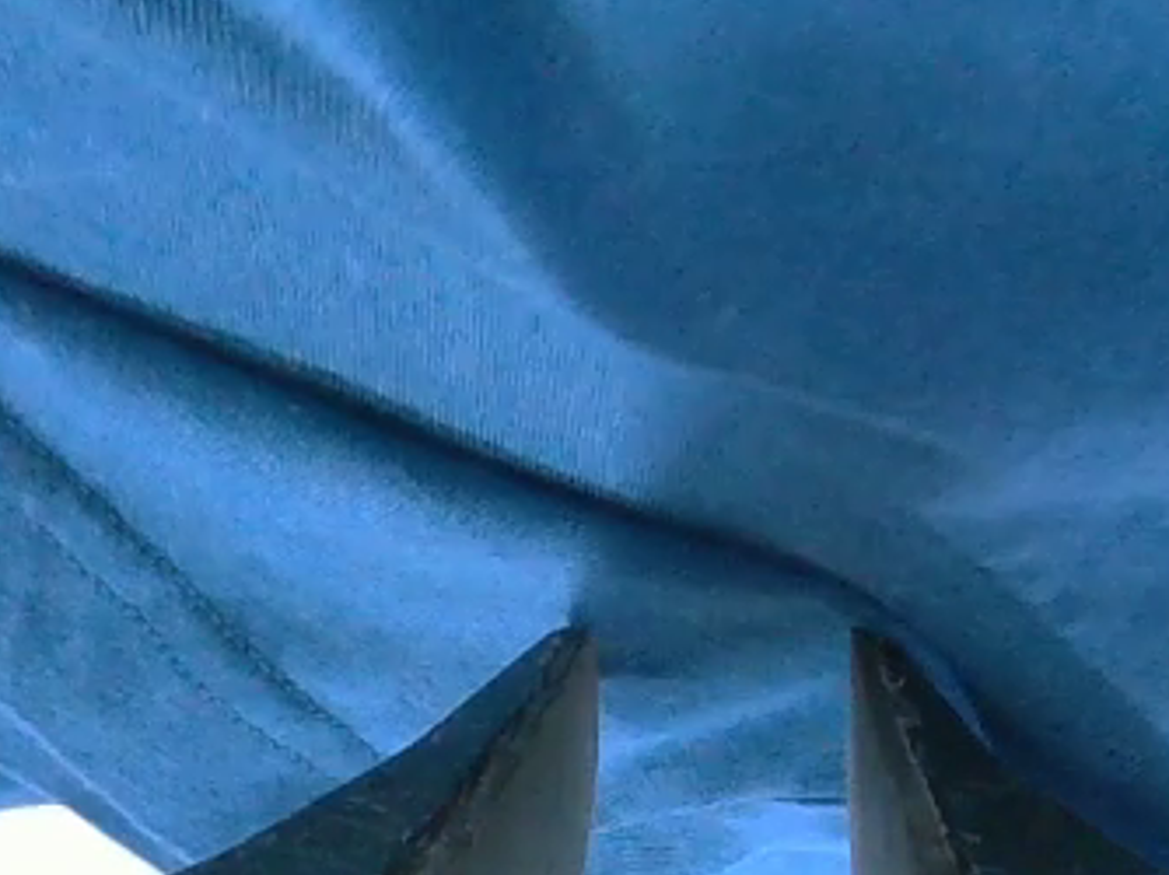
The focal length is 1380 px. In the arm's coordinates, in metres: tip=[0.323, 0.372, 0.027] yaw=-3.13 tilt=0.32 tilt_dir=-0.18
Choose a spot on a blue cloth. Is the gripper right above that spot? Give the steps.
Blue cloth: pixel (1153, 183)
Going straight down, the gripper lands at: (717, 660)
Error right in the picture: about 0.033 m
Error up in the picture: about 0.072 m
Picture right, in the arm's axes = (cos(yaw), sin(yaw)) = (cos(-3.13), sin(-3.13)) = (-1.000, -0.012)
Picture up, in the arm's axes = (-sin(yaw), cos(yaw)) = (0.012, -1.000)
Move = error right * picture right + error up * picture up = 0.033 * (-1.000, -0.012) + 0.072 * (0.012, -1.000) = (-0.032, -0.072) m
Target = tip + move = (0.323, 0.372) + (-0.032, -0.072) = (0.291, 0.300) m
Length of the move = sqrt((-0.032)^2 + (-0.072)^2) = 0.079 m
Lined up (within 0.02 m)? 0.079 >= 0.02, so no
